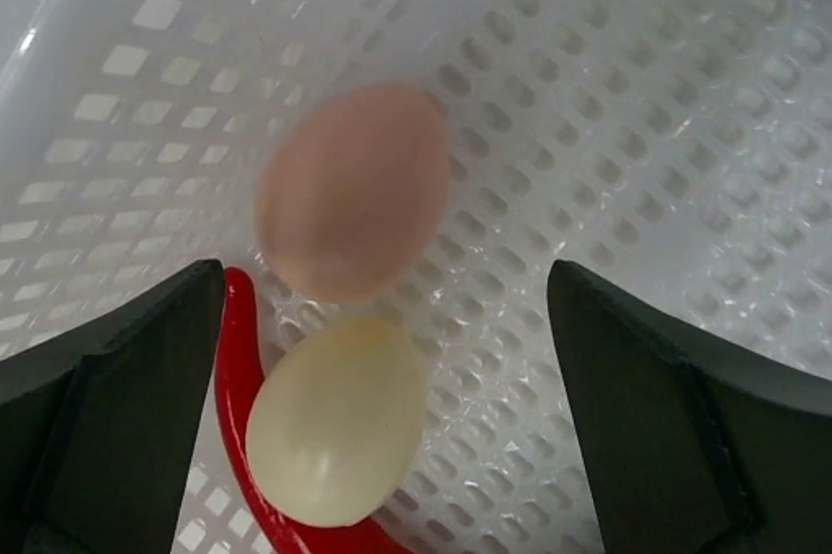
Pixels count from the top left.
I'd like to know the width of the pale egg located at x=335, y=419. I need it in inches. 1.8 in
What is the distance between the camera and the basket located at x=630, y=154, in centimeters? 17.6 cm
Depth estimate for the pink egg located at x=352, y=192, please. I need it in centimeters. 15.5 cm
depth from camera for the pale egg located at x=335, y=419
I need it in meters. 0.167 m
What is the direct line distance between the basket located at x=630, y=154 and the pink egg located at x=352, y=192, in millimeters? 79 mm
